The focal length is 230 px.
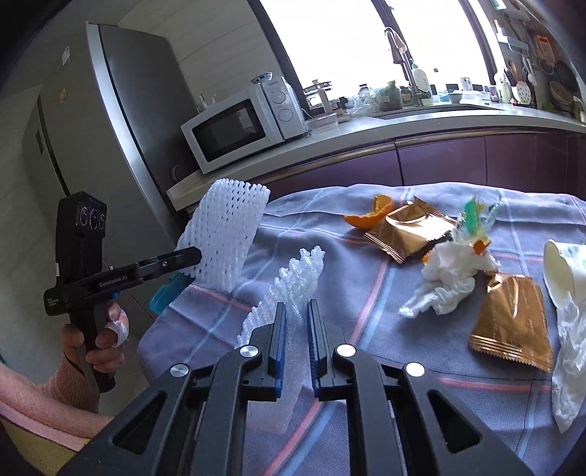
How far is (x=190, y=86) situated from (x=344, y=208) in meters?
1.187

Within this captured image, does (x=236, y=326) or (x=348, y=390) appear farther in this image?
(x=236, y=326)

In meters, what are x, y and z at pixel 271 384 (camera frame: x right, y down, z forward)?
(-0.007, 0.042, 0.063)

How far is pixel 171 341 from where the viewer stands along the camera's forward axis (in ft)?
0.820

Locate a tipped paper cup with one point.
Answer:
(564,267)

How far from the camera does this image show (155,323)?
11.41 inches

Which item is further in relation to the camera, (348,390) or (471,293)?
(471,293)

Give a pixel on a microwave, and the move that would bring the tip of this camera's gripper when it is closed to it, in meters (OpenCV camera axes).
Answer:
[241, 128], offset (-0.195, -0.496, 0.592)

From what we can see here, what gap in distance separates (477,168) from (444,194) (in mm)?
478

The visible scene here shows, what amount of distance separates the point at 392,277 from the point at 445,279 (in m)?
0.060

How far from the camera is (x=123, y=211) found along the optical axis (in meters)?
0.620

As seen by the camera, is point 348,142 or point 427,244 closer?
point 427,244

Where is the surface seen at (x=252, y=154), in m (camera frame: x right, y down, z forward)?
(-0.159, -0.380, 0.797)

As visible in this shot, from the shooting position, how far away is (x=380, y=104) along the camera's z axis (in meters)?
0.839

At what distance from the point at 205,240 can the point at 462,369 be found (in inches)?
10.03

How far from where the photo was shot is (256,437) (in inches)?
5.05

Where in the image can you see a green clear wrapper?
(472, 216)

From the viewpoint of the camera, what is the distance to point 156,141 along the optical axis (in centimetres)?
66.3

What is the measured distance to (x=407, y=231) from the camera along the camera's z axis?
235 millimetres

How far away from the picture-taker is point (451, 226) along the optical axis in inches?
8.92

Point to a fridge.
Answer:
[121,121]
